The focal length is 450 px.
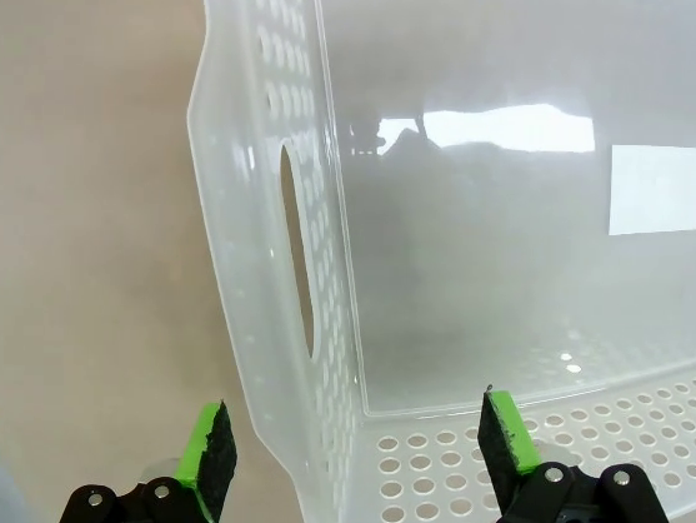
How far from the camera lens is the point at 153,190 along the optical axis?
0.155 m

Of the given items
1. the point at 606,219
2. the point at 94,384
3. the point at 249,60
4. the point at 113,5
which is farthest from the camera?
the point at 94,384

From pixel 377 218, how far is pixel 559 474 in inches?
3.99

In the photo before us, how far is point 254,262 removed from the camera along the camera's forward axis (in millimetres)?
88

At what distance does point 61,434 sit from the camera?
0.650ft

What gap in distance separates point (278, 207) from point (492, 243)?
0.318ft

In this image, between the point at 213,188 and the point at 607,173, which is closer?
the point at 213,188

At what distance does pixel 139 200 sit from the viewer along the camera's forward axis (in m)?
0.157

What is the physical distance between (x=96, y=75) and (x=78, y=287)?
0.087 meters

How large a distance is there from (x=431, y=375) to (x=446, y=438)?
0.027 metres

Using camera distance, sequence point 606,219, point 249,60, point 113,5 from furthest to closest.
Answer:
point 606,219, point 113,5, point 249,60

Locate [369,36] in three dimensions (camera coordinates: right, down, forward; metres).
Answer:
(0.007, -0.074, 0.137)

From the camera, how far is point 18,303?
172 millimetres

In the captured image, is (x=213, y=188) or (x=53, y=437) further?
(x=53, y=437)

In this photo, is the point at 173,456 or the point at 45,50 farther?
the point at 173,456

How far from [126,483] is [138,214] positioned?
154 mm

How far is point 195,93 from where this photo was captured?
0.074 meters

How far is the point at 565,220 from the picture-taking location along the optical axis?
0.156 meters

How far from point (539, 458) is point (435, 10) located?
0.456 feet

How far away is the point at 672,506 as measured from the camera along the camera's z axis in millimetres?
117

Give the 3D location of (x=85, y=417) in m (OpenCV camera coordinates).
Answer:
(-0.132, 0.078, 0.193)

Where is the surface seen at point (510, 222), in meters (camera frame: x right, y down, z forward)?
(0.059, -0.014, 0.157)

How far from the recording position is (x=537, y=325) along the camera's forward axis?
0.559 feet
